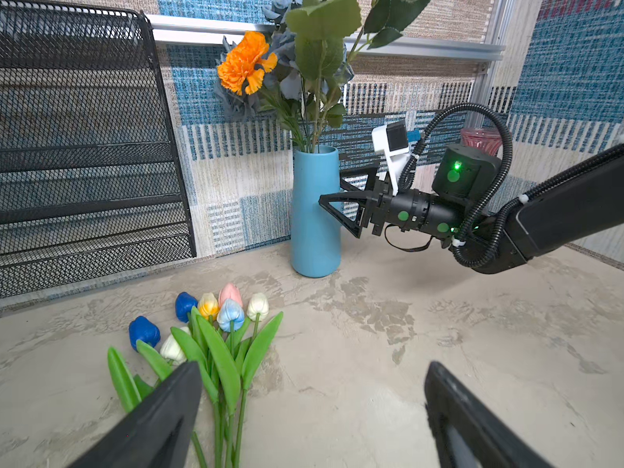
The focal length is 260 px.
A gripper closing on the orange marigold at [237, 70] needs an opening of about 4.9 cm.
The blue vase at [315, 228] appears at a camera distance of 45.3 cm.
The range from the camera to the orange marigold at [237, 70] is 32.2 cm.
